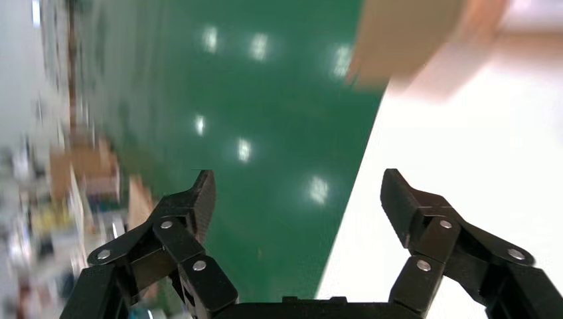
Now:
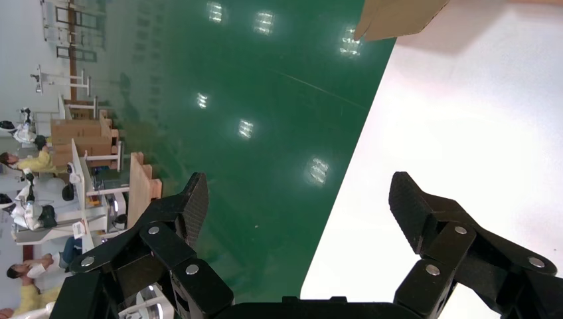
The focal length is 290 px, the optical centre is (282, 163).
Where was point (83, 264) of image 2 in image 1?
on the gripper
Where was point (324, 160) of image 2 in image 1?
[324, 180]
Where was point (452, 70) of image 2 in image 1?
[449, 100]
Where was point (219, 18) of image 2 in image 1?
[215, 45]
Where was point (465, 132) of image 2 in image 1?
[466, 161]
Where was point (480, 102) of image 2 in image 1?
[479, 132]
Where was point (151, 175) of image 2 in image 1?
[151, 200]
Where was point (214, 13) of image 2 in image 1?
[210, 40]
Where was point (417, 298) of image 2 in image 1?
on the gripper
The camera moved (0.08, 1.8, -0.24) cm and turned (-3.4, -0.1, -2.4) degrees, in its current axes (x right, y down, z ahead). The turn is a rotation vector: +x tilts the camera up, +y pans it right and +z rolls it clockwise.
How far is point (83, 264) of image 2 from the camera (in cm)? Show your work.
Same point in image 1: it moves with the camera, so can't triangulate
Depth by eye ~ 9.1 cm
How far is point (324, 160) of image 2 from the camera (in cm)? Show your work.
Same point in image 1: (324, 180)
Lens distortion: small
With the camera's turn undone = (324, 180) rotated by (3.4, 0.1, 2.4) degrees = (324, 165)
Parallax in y = 165 - 160 = 5 px, too small to triangulate
Depth by eye ~ 100.0 cm
